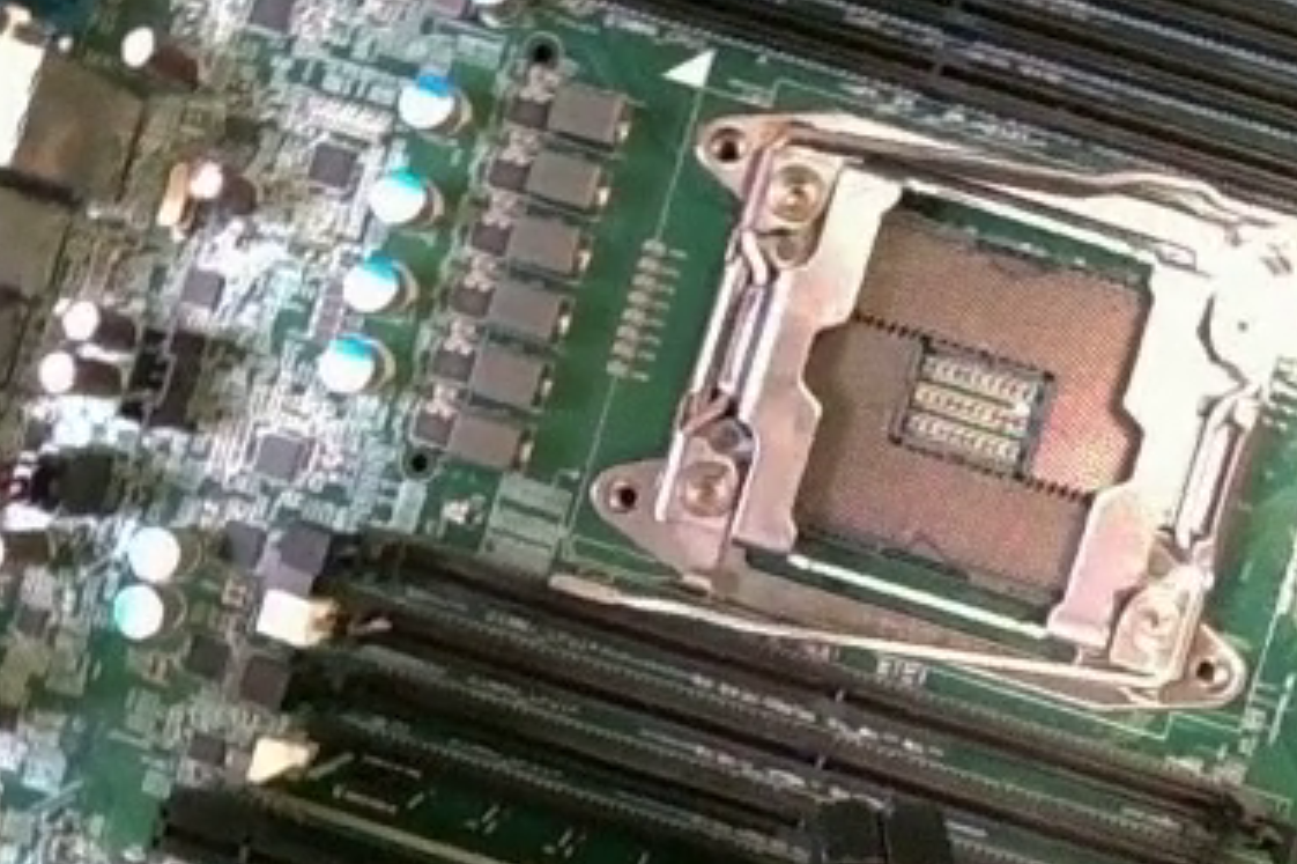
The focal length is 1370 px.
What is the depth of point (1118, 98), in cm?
20.6
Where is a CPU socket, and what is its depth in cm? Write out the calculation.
Pixel: (969, 411)
Endpoints: (706, 342), (1241, 460)
Size in pixels = √((1241 - 706)² + (460 - 342)²) = 548 px
Real size ≈ 8.2 cm
Depth = focal length × real size / size in pixels = 1370 × 8.2 / 548 = 20.5 cm
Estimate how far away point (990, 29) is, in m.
0.205
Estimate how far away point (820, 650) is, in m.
0.207
